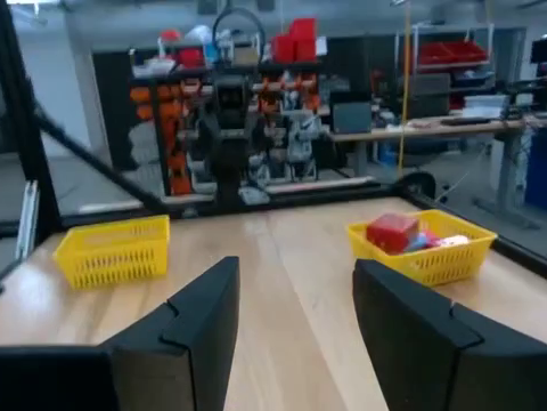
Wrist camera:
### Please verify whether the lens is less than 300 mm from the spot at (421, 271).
No.

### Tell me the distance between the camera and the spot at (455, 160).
~4222 mm.

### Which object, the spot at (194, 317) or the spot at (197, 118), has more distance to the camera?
The spot at (197, 118).

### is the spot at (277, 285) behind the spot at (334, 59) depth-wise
No.

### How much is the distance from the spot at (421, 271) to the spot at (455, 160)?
~4272 mm.

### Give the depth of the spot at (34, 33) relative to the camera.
~3975 mm.

